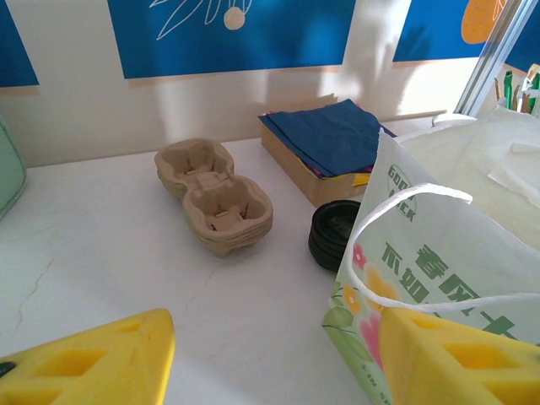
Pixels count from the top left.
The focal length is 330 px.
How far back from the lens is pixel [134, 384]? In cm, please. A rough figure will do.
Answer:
7 centimeters.
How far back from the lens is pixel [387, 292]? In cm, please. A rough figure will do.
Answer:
25 centimeters.
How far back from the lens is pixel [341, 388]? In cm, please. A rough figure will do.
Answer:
34 centimeters.
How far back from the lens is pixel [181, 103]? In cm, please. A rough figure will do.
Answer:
61 centimeters.
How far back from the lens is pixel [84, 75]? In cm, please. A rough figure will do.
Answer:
52 centimeters.
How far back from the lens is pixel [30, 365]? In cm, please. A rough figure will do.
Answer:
6 centimeters.
